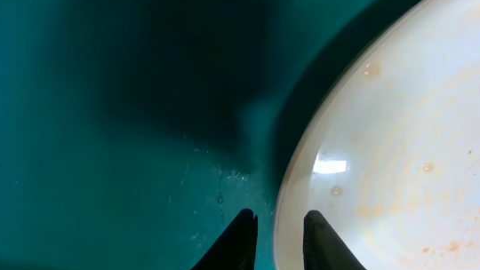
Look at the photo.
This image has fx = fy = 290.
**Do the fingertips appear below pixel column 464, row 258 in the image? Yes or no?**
No.

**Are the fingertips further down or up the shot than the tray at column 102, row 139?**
In the shot, the fingertips appear further down.

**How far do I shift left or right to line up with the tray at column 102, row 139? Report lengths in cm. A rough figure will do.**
Around 6 cm left.

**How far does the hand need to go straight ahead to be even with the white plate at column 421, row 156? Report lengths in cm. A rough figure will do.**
2 cm or so.

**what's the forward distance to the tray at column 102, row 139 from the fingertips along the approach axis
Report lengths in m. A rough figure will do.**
Close to 0.01 m.

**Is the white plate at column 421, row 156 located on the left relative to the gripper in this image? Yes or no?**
No.

